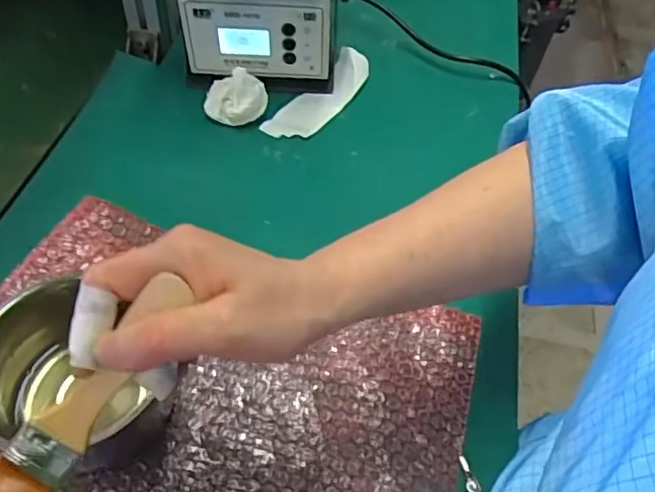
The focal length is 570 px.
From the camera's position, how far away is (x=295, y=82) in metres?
0.631

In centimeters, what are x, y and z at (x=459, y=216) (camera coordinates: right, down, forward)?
(7.0, -1.5, 29.9)

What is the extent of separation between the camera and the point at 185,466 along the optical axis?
0.376m

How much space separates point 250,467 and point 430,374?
0.145 m

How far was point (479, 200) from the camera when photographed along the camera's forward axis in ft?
0.993

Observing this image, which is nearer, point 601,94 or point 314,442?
point 601,94

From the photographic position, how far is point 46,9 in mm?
743

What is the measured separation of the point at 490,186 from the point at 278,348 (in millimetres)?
148

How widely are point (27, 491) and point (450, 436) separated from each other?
0.260 meters

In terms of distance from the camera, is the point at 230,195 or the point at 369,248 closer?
the point at 369,248

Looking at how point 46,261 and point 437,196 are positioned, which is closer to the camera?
point 437,196

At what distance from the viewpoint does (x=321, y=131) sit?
59.5 centimetres

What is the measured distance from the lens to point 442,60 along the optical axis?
663 mm

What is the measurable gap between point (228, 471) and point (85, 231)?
0.722ft

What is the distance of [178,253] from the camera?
23.9 centimetres

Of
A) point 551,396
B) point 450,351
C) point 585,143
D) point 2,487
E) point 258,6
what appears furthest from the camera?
point 551,396

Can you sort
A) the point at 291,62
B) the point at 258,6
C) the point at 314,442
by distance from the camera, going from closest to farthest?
the point at 314,442, the point at 258,6, the point at 291,62

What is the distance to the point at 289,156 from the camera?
0.576m

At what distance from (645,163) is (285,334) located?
177 mm

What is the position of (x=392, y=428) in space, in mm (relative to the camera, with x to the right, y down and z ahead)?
(45, 124, 388)

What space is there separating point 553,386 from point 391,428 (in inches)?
39.39

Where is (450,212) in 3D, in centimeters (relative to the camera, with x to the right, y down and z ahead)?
(6.5, -1.8, 30.1)

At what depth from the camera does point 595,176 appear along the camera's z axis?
285mm
